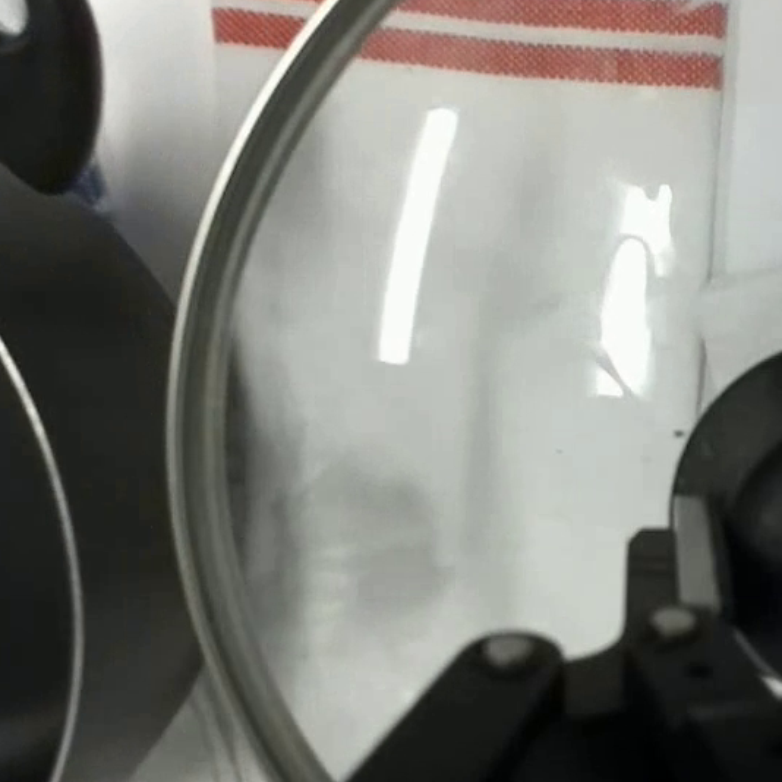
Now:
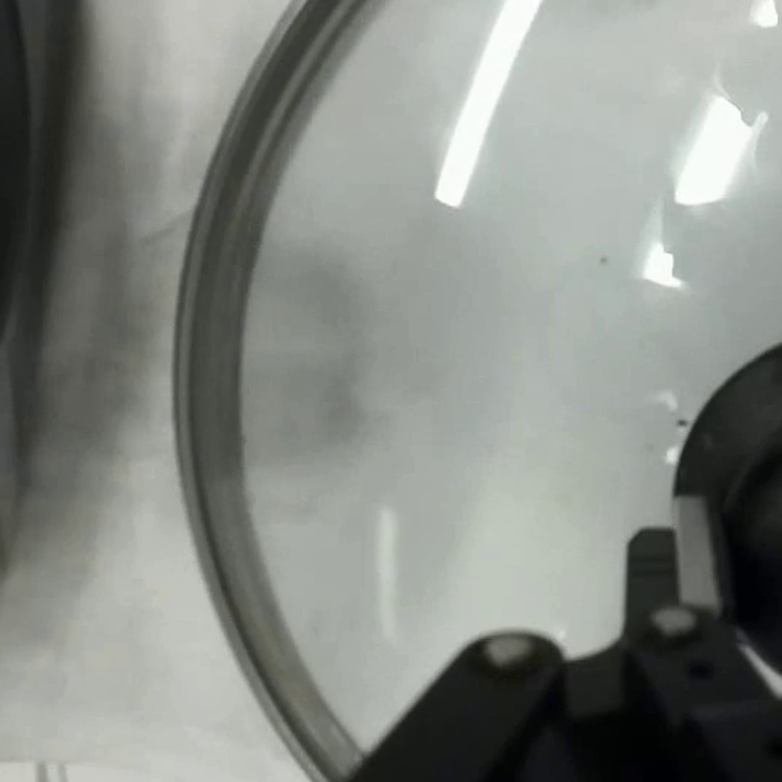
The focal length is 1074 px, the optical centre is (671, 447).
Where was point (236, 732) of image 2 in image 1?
out of view
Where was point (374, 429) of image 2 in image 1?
[450, 572]
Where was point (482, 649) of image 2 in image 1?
on the gripper
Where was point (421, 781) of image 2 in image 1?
on the gripper
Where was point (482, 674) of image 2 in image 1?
on the gripper
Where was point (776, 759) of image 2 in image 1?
on the gripper
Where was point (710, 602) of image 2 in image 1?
on the gripper
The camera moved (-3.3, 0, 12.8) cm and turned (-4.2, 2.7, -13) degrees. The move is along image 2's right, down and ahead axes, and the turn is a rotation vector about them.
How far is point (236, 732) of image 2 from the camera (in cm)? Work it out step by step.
Same point in image 1: out of view, so can't triangulate
Depth ≈ 22.8 cm
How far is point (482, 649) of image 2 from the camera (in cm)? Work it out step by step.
Same point in image 1: it moves with the camera, so can't triangulate
Depth ≈ 11.7 cm
